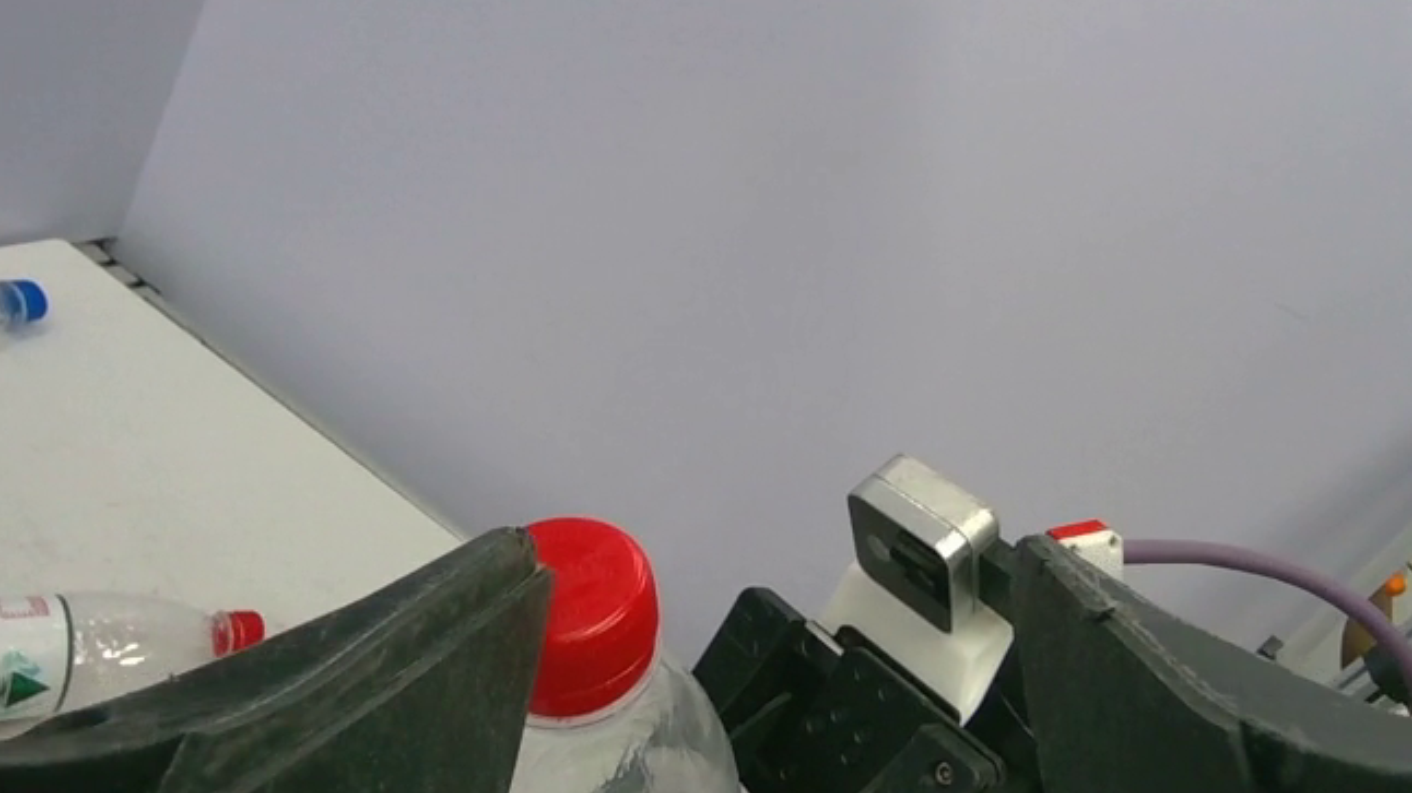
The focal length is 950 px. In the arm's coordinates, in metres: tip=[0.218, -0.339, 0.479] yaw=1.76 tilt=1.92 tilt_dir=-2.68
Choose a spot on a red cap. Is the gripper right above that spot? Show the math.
Red cap: at (606, 610)
Where the gripper would land: (608, 742)
Gap right in the image ≈ -0.015 m
Gap up in the image ≈ -0.001 m
Image right, in the arm's axes = (cos(yaw), sin(yaw)) = (cos(1.76), sin(1.76)) = (-0.188, 0.982)
Image up, in the arm's axes = (-sin(yaw), cos(yaw)) = (-0.982, -0.188)
Move = gap right × image right + gap up × image up = -0.015 × (-0.188, 0.982) + (-0.001) × (-0.982, -0.188) = (0.004, -0.015) m
New position = tip + move = (0.218, -0.339) + (0.004, -0.015) = (0.222, -0.354) m
Distance to move = √(0.004² + (-0.015)²) = 0.016 m
Lined up (within 0.02 m)? 0.016 < 0.02, so yes
